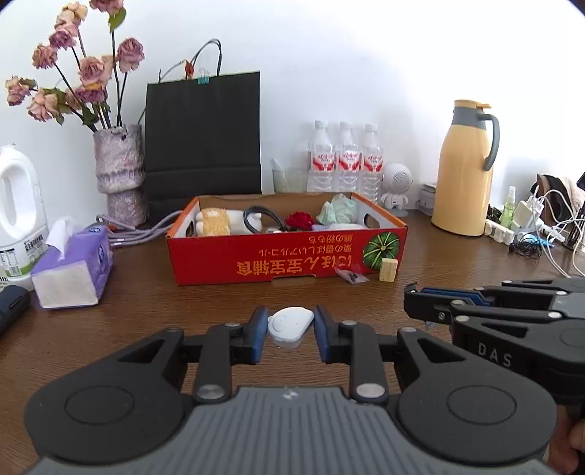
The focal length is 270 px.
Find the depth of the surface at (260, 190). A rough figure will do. The depth is 56 cm.
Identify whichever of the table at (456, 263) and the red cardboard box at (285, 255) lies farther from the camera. It would be the table.
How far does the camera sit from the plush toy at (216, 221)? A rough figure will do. Roughly 44 cm.
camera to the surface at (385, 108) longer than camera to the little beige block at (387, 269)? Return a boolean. True
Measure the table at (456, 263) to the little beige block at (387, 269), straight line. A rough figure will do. Roughly 17 cm.
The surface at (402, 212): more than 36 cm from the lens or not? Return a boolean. True
